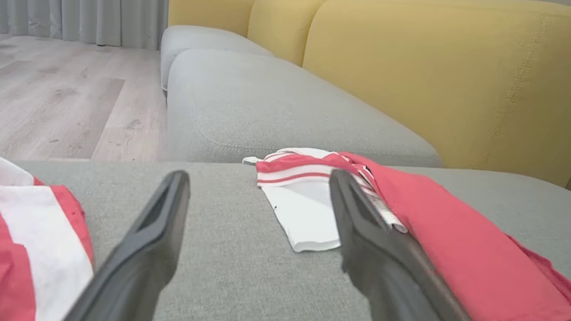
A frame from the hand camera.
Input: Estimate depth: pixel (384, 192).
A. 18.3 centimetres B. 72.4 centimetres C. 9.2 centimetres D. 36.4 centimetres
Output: D
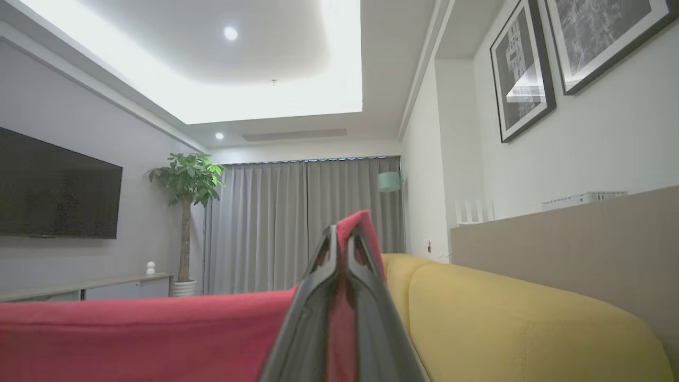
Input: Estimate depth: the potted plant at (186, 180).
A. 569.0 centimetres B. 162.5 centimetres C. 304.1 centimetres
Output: C
